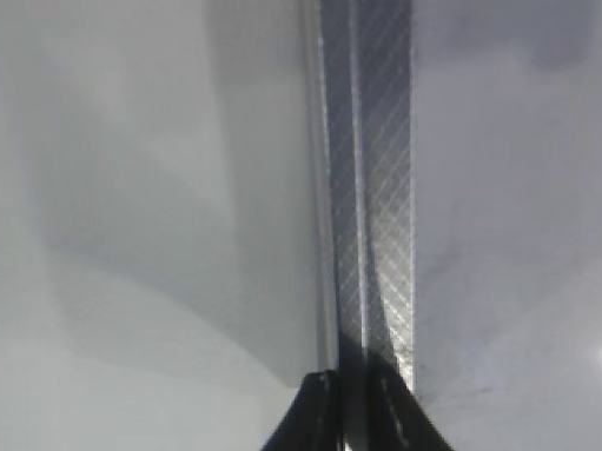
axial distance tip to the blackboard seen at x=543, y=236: 1 cm.
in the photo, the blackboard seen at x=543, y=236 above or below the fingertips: Above.
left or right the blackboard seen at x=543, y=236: Right.
